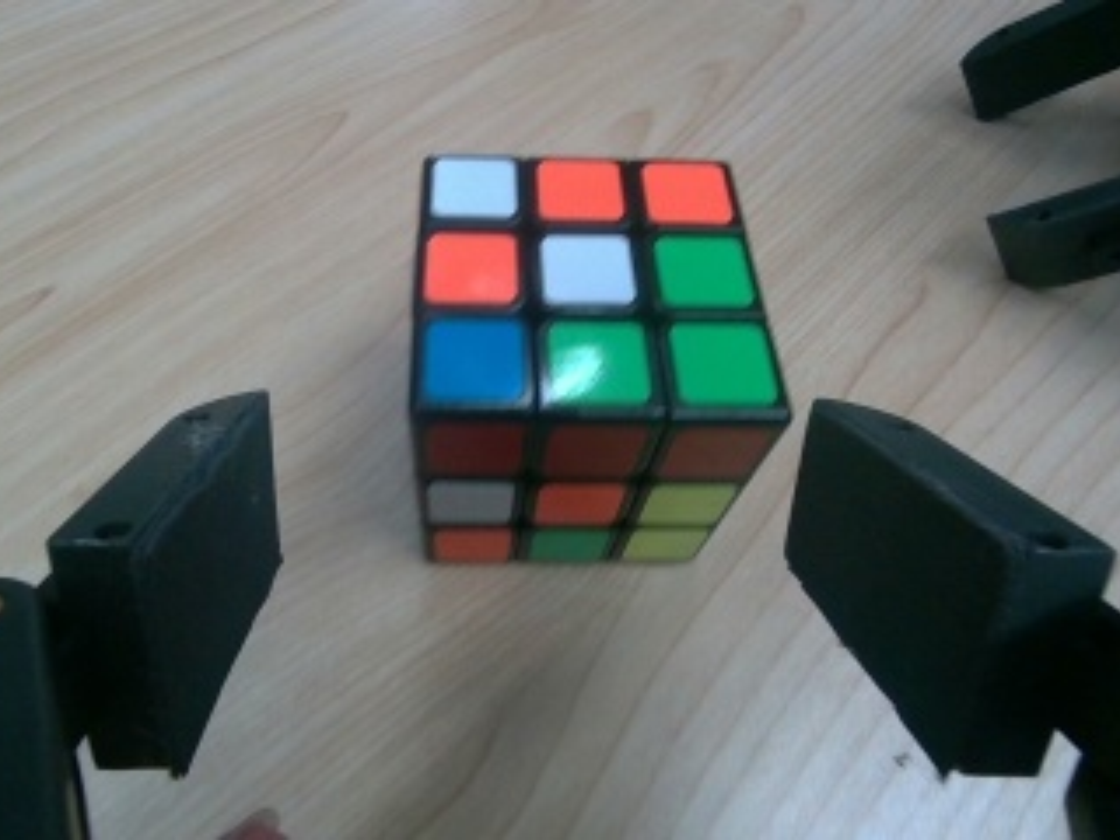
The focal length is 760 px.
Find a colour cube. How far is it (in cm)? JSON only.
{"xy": [603, 407], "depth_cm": 11.0}
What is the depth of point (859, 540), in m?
0.085
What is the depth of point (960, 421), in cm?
17.5
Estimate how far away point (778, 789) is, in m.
0.134
